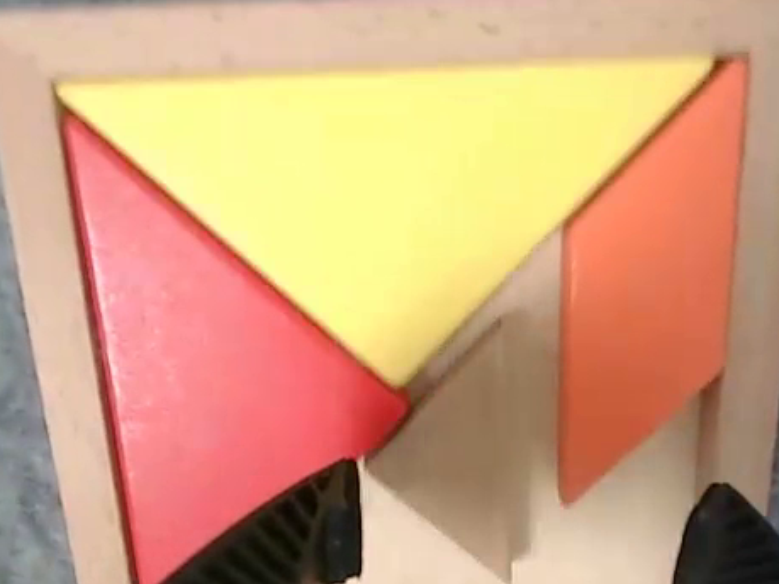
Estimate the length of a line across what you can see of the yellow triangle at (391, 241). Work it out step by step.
Actual span ~ 5.0 cm
Edges: (385, 72), (397, 386)
Apparent span = sqrt((397 - 385)**2 + (386 - 72)**2) = 314 px
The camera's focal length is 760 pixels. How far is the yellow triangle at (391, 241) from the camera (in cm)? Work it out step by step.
Distance = focal length * actual span / apparent span = 760 * 5.0 / 314 = 12.1 cm
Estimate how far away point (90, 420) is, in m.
0.133
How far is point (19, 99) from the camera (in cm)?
11.7
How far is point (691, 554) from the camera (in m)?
0.108
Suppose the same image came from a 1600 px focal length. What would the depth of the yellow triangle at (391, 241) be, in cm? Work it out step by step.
Distance = focal length * actual span / apparent span = 1600 * 5.0 / 314 = 25.5 cm
